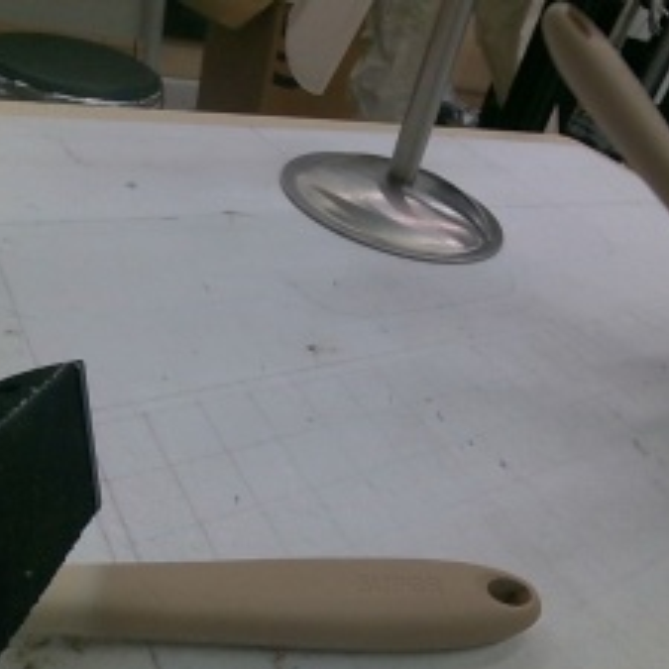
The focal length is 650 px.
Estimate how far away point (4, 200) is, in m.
0.303
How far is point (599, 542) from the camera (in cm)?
22.6
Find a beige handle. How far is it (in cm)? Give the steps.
Position in the image: (343, 605)
Edges: (282, 560), (282, 646)
Size in the image = 646 - 560 = 86 px
Physical size ≈ 2.0 cm
Depth = focal length · physical size / size in the image = 650 · 2.0 / 86 = 15.1 cm
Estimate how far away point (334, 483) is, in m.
0.216
